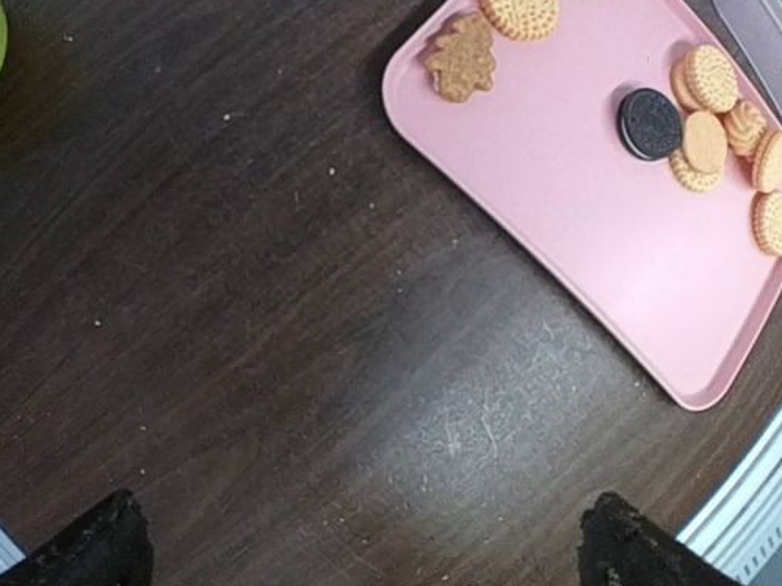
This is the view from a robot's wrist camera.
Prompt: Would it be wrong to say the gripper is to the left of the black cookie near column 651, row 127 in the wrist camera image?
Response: No.

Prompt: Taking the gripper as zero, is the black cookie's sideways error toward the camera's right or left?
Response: Right.

